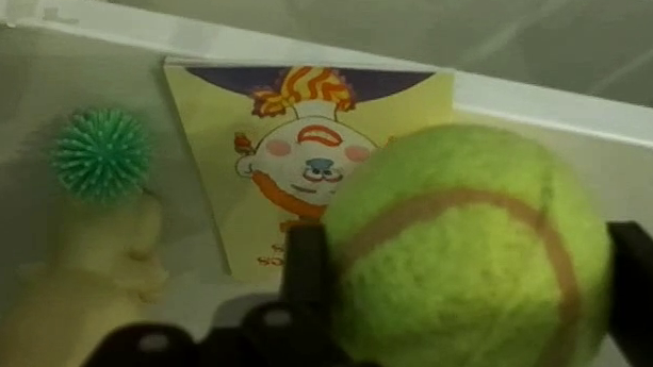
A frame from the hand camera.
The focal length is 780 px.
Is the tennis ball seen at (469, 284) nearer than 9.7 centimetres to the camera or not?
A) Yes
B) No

B) No

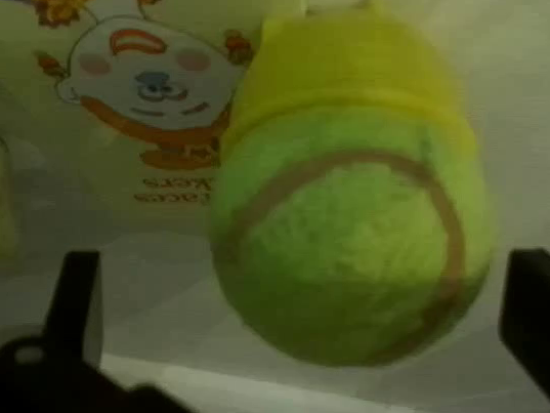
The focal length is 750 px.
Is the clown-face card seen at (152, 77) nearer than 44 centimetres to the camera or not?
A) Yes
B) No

A) Yes

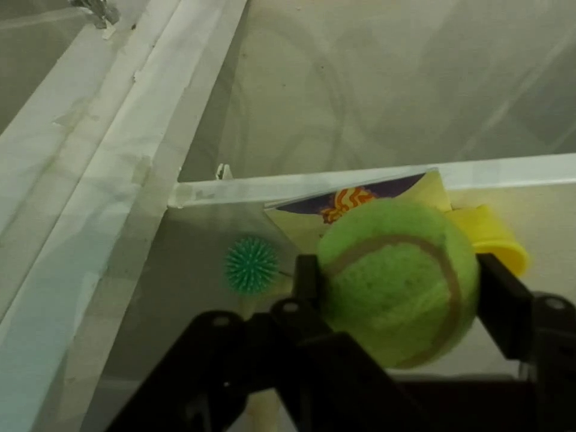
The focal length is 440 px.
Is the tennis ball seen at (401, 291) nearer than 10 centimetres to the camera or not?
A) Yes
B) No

B) No

